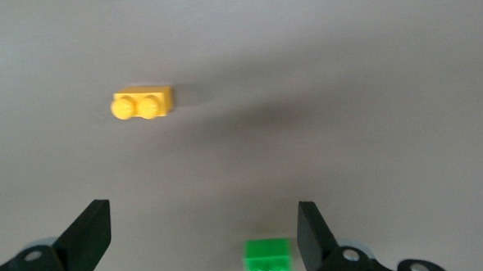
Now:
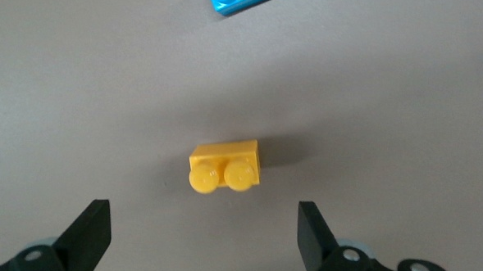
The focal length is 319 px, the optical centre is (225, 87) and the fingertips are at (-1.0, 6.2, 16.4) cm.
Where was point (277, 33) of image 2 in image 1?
[187, 5]
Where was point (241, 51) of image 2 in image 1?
[160, 16]
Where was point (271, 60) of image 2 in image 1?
[182, 26]
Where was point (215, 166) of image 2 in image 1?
[131, 101]
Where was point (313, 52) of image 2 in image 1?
[214, 22]
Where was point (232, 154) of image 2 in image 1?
[146, 93]
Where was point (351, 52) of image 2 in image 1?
[241, 24]
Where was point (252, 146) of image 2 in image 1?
[164, 90]
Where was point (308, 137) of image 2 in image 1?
[210, 86]
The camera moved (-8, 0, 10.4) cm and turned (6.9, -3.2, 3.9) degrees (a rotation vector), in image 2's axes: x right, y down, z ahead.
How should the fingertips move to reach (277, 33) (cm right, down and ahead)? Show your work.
Match in image 1: (187, 5)
Lens distortion: small
Without the rotation = (187, 5) rotated by (-6.9, 3.2, -3.9) degrees = (202, 47)
Disparity in x = 202 - 277 = -75 px
Pixels from centre = 202 - 225 = -23 px
Depth = (focal length * move right - pixels from centre * move ahead) / disparity = (319 * (-8) - (-23) * 10.4) / (-75) = (-2552 - (-239.2)) / (-75) = -2312.8 / (-75) = 30.8 cm
Right of the camera = (x - centre x) * depth / focal length = (277 - 225) * 30.8 / 319 = 5.0 cm
Down from the camera = (y - centre y) * depth / focal length = (33 - 87) * 30.8 / 319 = -5.2 cm
Offset = (right, down, depth) - fingertips = (5.0, -5.2, 30.8) - (-1.0, 6.2, 16.4) = (6.0, -11.4, 14.4) cm
Would closing now pinch that exact spot? no
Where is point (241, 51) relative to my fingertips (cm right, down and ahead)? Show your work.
Match in image 1: (160, 16)
Lens distortion: small
Without the rotation = (160, 16) rotated by (-6.9, 3.2, -3.9) degrees = (176, 60)
Disparity in x = 176 - 241 = -65 px
Pixels from centre = 176 - 225 = -49 px
Depth = (focal length * move right - pixels from centre * move ahead) / disparity = (319 * (-8) - (-49) * 10.4) / (-65) = (-2552 - (-509.6)) / (-65) = -2042.4 / (-65) = 31.4 cm
Right of the camera = (x - centre x) * depth / focal length = (241 - 225) * 31.4 / 319 = 1.6 cm
Down from the camera = (y - centre y) * depth / focal length = (51 - 87) * 31.4 / 319 = -3.5 cm
Offset = (right, down, depth) - fingertips = (1.6, -3.5, 31.4) - (-1.0, 6.2, 16.4) = (2.6, -9.7, 15.0) cm
Would closing now pinch that exact spot? no
